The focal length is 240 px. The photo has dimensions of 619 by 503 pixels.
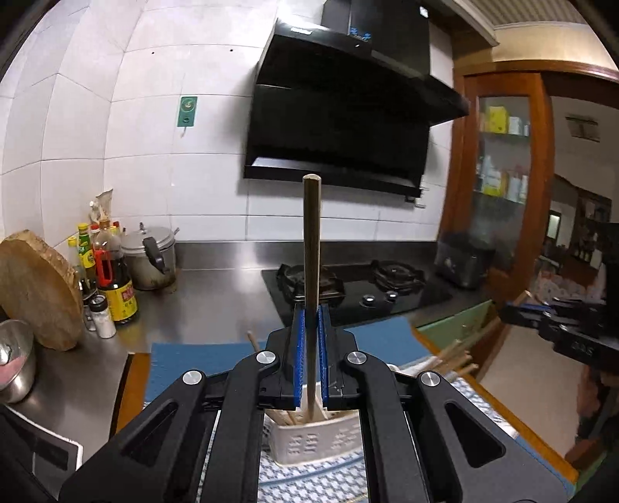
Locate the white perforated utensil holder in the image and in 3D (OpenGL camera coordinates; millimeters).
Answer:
[310,441], at (-3, -247, -234)

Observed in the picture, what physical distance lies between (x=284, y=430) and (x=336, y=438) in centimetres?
9.0

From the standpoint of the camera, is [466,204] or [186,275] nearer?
[186,275]

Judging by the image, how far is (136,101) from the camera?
620 mm

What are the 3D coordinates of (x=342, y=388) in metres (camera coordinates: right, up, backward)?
(0.010, -0.045, -0.067)

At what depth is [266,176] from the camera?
2.888ft

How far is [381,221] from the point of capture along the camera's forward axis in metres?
1.217

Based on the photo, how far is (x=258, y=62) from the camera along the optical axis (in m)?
0.737

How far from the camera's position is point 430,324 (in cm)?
78.7

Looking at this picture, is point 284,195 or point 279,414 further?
point 284,195

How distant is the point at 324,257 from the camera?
113.0cm

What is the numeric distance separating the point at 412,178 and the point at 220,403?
1.267 meters

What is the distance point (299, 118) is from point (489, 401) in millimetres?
1081

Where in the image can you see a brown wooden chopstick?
(312, 240)

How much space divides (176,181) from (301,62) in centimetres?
64.2

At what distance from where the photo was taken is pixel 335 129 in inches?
34.88

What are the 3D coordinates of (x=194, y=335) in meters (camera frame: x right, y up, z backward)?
(-0.314, -0.226, -0.551)

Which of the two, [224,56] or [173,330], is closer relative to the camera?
[173,330]

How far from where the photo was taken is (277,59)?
58.9 cm
